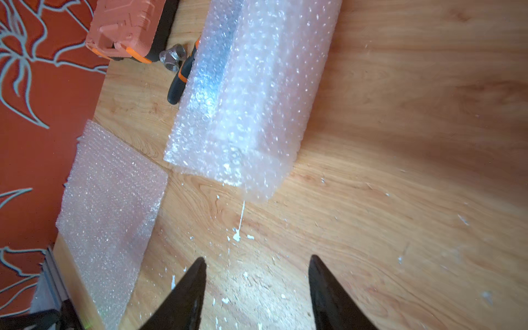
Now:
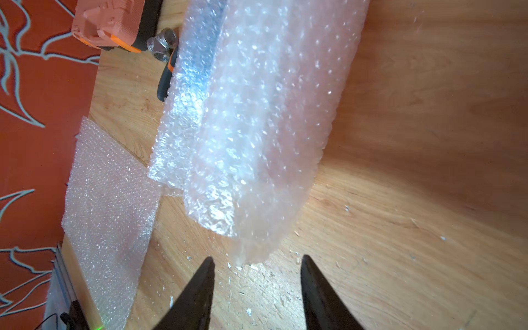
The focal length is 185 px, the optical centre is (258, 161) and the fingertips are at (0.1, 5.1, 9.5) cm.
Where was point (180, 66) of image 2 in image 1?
[197, 72]
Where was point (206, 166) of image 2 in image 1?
[219, 139]
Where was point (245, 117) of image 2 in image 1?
[250, 103]
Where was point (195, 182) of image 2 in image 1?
[212, 150]
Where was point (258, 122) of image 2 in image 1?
[259, 107]
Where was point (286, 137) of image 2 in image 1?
[277, 117]
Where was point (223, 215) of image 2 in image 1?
[233, 171]
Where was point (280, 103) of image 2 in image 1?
[273, 94]
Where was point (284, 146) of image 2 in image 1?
[276, 124]
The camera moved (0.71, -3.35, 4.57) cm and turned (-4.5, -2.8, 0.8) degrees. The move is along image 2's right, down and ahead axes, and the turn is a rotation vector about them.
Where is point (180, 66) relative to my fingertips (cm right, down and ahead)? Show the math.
In image 1: (197, 72)
Lens distortion: small
Without the rotation = (197, 72) rotated by (4.5, 2.8, -0.8) degrees = (203, 56)
Shift in x = 203 - 180 = 23 px
Pixels from centre = 203 - 258 = -55 px
Depth = (focal length * move right - pixels from centre * move ahead) / shift = (185 * 0.71 - (-55) * 4.57) / 23 = (131.35 - (-251.35)) / 23 = 382.7 / 23 = 16.6 cm
Right of the camera ~ -7.0 cm
Down from the camera ~ -7.9 cm
From the fingertips = (right, down, depth) - fingertips = (-7.0, -7.9, 16.6) - (0.1, 5.1, 9.5) = (-7.1, -13.0, 7.1) cm
Would the fingertips close on that exact spot? no
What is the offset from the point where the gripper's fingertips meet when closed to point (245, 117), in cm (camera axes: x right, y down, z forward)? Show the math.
In image 1: (250, 103)
Lens distortion: small, but non-square pixels can throw off triangulation
Estimated depth ~ 11.0 cm
Right of the camera ~ -0.7 cm
Down from the camera ~ -2.4 cm
From the fingertips = (right, down, depth) - fingertips = (-0.7, -2.4, 11.0) - (0.1, 5.1, 9.5) = (-0.8, -7.5, 1.5) cm
Would the fingertips close on that exact spot? no
